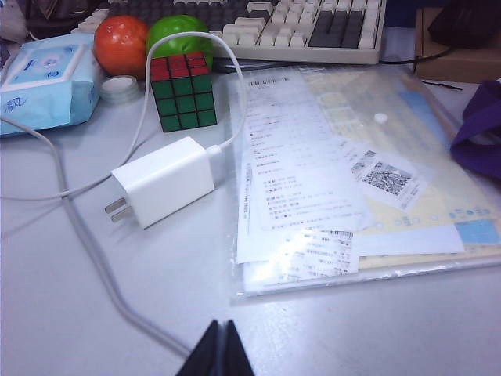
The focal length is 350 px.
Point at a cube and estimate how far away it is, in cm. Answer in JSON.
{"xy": [180, 77], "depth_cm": 34.3}
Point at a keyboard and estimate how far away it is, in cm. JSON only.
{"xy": [279, 30], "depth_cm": 46.4}
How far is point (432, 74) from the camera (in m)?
0.413
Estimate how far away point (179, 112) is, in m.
0.366
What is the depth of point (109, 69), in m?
0.441
